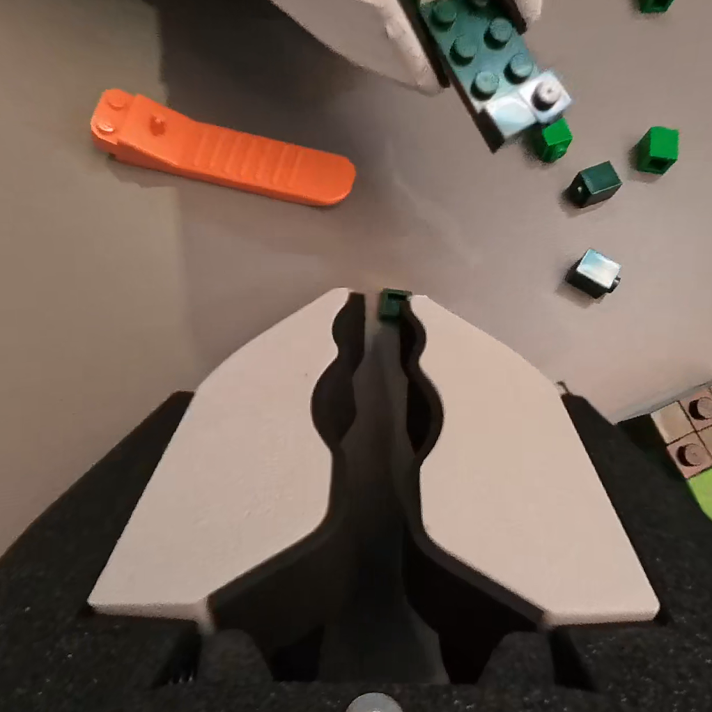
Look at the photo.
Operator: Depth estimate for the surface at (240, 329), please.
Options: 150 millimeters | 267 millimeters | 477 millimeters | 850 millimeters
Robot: 150 millimeters
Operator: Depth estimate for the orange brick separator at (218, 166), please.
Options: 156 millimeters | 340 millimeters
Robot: 156 millimeters
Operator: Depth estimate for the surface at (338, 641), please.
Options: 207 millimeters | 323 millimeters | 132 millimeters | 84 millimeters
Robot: 132 millimeters
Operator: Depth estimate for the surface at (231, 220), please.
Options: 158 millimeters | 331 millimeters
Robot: 158 millimeters
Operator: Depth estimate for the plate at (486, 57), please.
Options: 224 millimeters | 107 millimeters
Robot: 107 millimeters
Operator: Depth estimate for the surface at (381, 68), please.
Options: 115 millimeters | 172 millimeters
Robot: 115 millimeters
